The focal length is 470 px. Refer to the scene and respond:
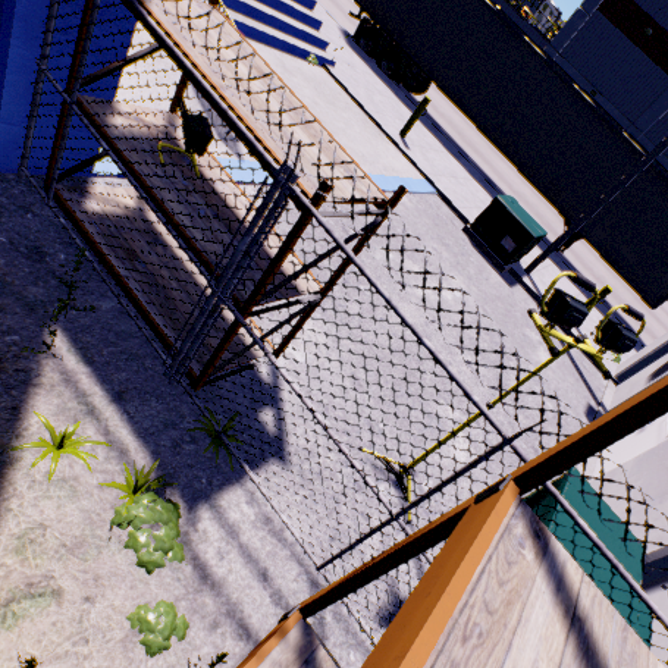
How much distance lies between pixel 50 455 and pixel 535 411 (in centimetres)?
689

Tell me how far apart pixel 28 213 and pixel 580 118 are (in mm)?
15284

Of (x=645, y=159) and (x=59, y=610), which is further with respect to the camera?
(x=645, y=159)

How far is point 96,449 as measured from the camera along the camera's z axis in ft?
11.5

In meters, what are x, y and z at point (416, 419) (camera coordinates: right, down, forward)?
(1.05, 1.07, 5.74)

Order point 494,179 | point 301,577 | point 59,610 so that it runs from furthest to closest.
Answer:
point 494,179 → point 301,577 → point 59,610

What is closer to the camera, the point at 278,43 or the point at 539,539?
the point at 539,539

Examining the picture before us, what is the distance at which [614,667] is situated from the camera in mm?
1658

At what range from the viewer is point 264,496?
3.81 metres

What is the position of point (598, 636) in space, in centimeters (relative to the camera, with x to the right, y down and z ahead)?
(106, 121, 172)

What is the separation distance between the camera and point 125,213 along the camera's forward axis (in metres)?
5.19

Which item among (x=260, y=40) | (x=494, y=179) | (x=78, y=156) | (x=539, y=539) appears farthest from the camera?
(x=494, y=179)

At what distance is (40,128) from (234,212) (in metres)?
1.91

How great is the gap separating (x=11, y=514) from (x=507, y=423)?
238 inches

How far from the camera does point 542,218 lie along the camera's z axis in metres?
19.7

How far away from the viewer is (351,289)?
272 inches

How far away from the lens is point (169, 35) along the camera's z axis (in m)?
3.50

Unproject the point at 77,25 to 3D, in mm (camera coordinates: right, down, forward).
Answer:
(-1861, -2250, 3799)

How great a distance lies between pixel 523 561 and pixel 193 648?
7.59 ft

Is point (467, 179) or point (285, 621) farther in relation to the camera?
point (467, 179)

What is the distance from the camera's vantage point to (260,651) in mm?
2927

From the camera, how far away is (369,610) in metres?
3.40

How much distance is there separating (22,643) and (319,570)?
74.0 inches
